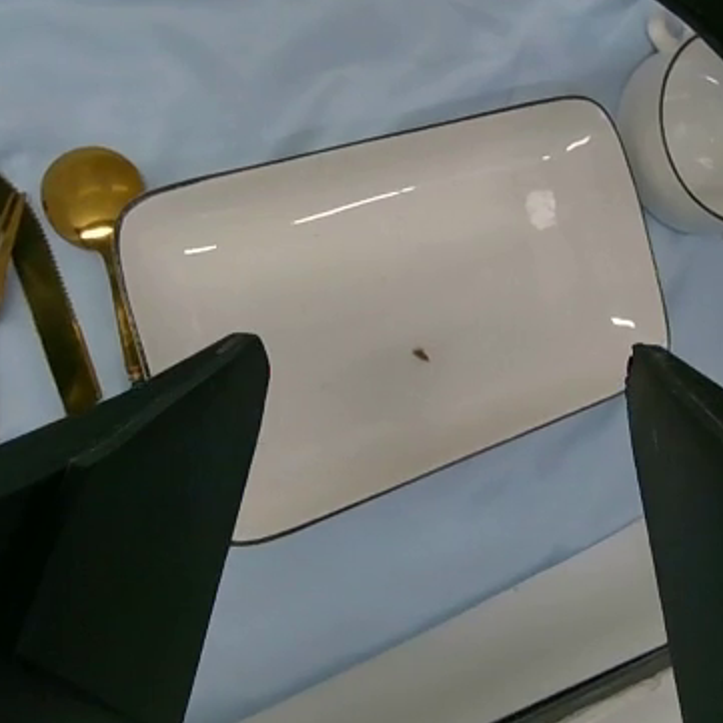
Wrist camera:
### If a tag for the gripper must sit beside it facing away from the white cup, should it go on the gripper's right or left side?
left

### Seen through the back of a slide of this image, which side holds the white cup, left or right?
left

